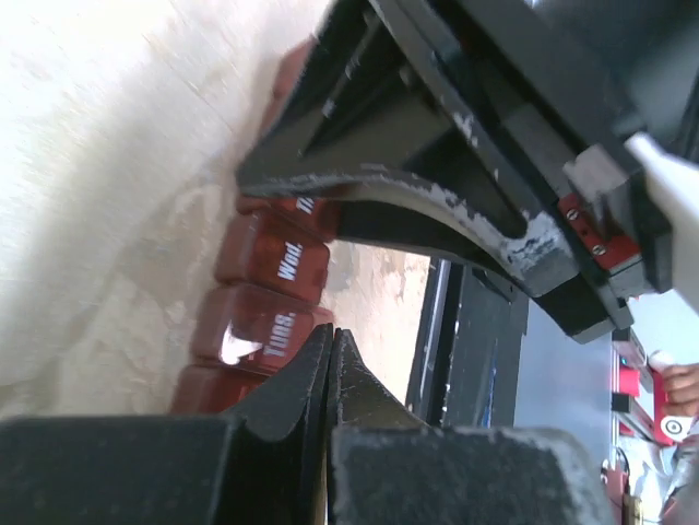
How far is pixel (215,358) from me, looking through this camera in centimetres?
14.1 cm
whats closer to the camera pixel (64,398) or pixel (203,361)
pixel (64,398)
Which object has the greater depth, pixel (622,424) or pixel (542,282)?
pixel (622,424)
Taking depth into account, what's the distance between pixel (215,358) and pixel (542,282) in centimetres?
10.5 cm
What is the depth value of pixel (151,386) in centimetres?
14.0 cm
